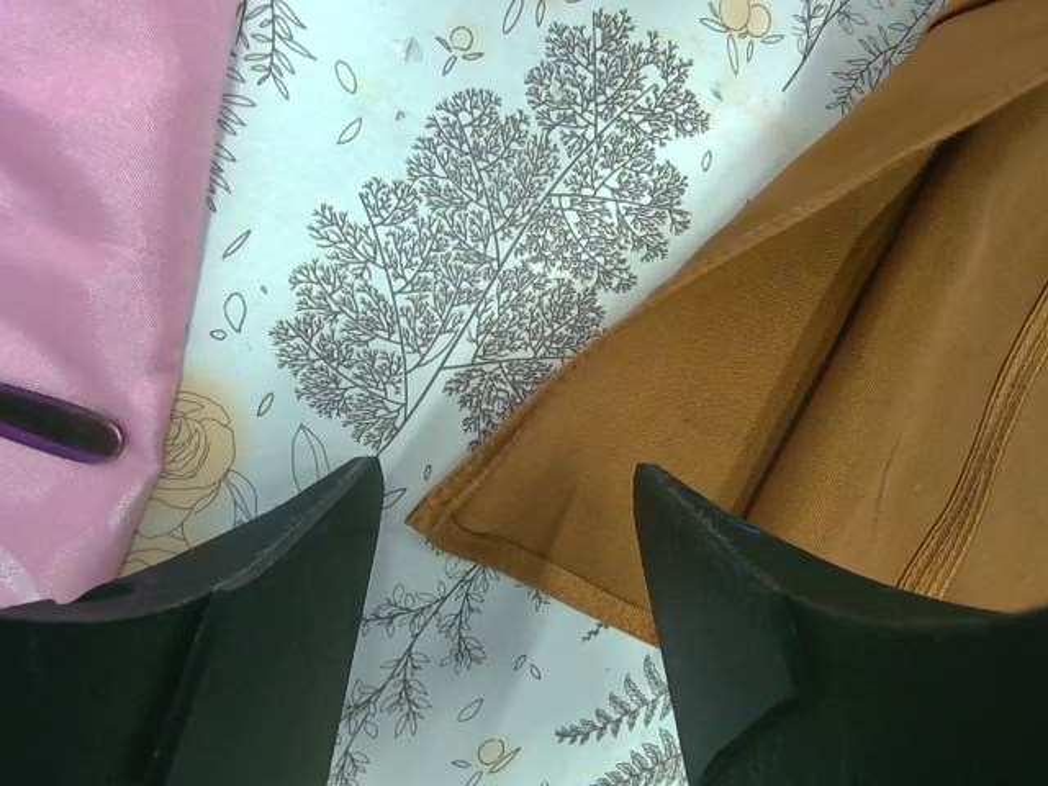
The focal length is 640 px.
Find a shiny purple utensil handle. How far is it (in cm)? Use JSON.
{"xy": [38, 421], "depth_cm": 13.3}
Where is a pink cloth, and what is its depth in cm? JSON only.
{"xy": [110, 82], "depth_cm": 11.4}
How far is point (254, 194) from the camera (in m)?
0.144
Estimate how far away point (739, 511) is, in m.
0.186
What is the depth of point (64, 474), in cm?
13.6
